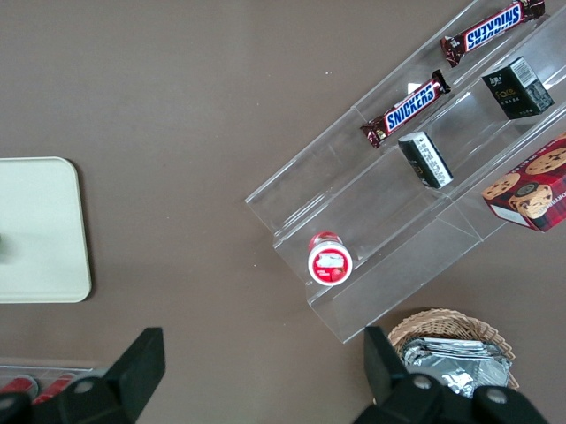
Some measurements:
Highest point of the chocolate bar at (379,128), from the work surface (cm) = 5.0
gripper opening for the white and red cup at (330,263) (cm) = 5.3
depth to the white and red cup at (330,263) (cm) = 42.5
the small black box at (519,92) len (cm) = 7.2
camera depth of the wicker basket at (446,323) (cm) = 57.3
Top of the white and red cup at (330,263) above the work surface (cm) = 17.3
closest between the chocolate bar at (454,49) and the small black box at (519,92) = small black box
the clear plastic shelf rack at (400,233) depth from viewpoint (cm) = 46.6
